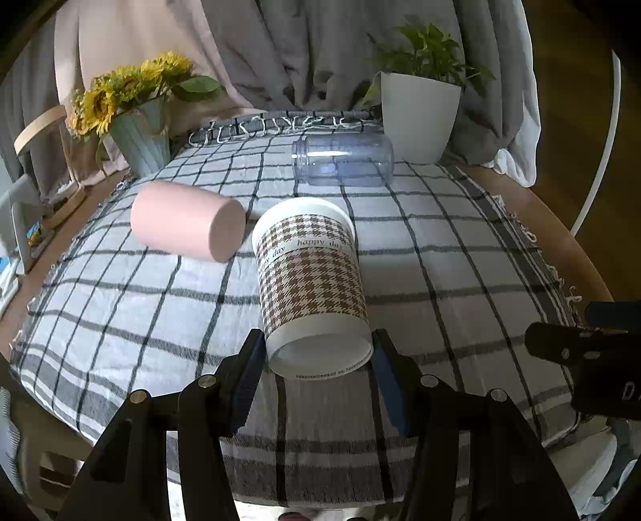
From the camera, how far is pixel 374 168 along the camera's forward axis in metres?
0.275

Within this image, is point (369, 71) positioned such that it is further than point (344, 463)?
Yes

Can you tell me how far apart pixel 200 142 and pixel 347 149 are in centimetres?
41.6

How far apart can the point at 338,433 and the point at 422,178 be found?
0.336m

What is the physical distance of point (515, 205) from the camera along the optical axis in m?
0.294

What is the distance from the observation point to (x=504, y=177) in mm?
371

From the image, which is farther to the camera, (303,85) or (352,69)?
(303,85)

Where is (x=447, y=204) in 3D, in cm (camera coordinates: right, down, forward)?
(16.4, -8.5, 27.1)

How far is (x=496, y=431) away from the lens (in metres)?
0.046

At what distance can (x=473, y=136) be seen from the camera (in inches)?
14.08

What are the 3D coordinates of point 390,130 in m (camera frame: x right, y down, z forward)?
(0.125, -0.241, 0.359)

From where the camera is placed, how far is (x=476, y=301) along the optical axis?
173mm

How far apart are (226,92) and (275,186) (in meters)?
0.353

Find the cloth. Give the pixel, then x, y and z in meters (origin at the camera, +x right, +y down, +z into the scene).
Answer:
[461,257], at (0.138, -0.014, 0.208)

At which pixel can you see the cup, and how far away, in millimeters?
(311, 281), 109 millimeters

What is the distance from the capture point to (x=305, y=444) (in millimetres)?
113

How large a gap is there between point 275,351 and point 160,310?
0.462 feet

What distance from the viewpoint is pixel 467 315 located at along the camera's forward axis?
0.540ft

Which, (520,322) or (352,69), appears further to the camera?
(352,69)
